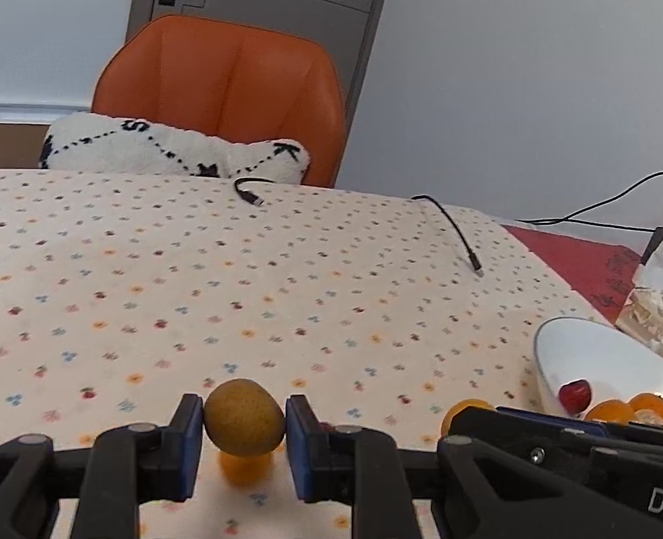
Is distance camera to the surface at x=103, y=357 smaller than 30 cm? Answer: yes
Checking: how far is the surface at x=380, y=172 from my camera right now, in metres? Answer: 1.728 m
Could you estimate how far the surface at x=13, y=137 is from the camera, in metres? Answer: 1.291 m
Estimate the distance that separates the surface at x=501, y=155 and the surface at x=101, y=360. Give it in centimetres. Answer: 121.9 cm
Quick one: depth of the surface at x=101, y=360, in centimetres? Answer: 24.0 cm
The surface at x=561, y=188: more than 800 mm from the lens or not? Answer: yes
